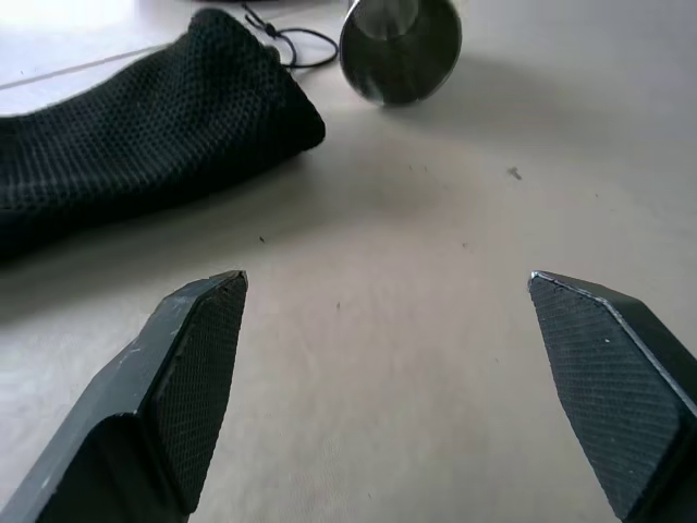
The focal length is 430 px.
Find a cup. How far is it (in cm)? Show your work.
Position in the image: (400, 44)
Edges: (340, 53), (460, 53)
Size in the image = 460 - 340 = 120 px
True size ≈ 6.4 cm
Depth = focal length * true size / size in the image = 430 * 6.4 / 120 = 22.9 cm
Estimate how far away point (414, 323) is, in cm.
15.3
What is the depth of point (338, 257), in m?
0.169
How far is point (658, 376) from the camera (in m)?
0.060
